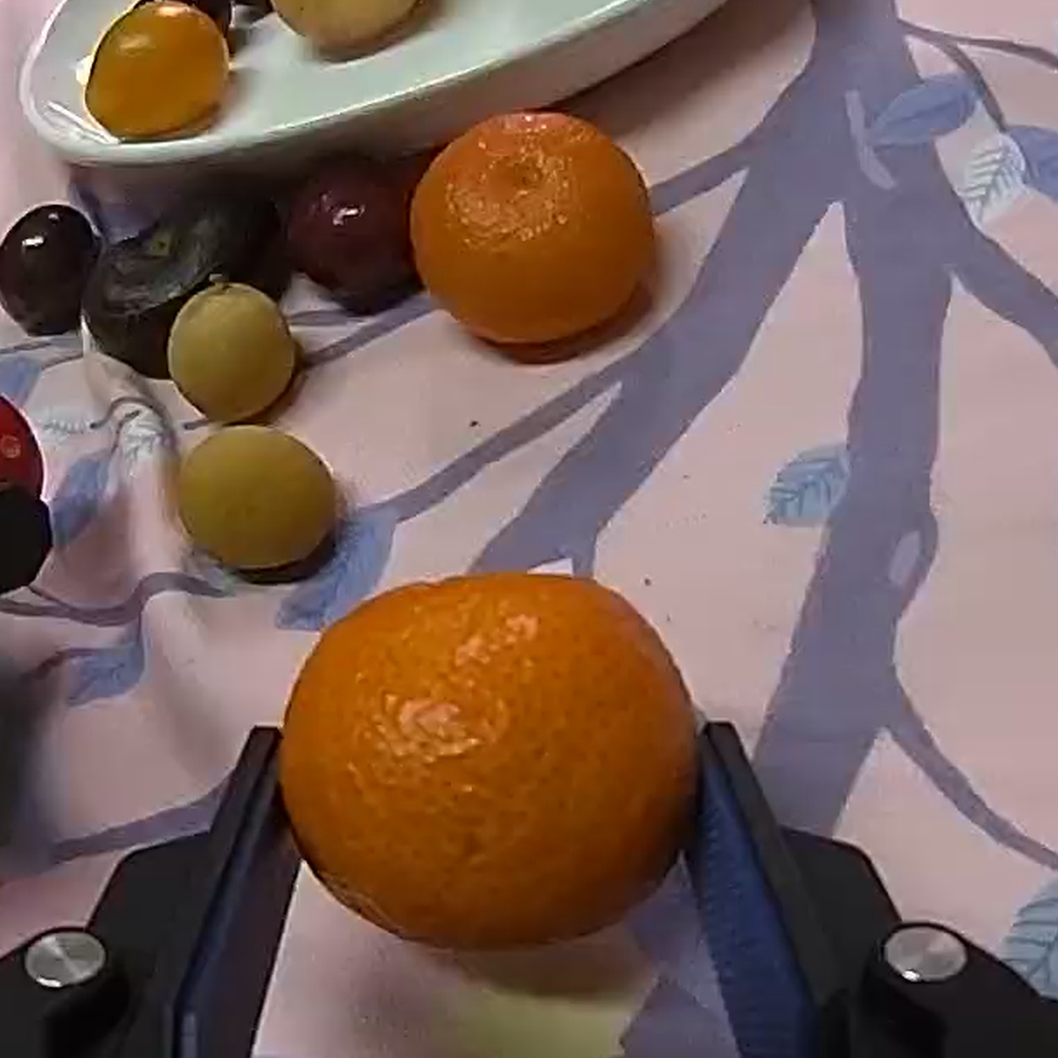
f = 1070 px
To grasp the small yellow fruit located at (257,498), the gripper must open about 26 mm.
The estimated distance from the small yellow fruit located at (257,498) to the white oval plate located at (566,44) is 114 mm.
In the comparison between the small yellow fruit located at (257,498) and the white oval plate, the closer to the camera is the small yellow fruit.
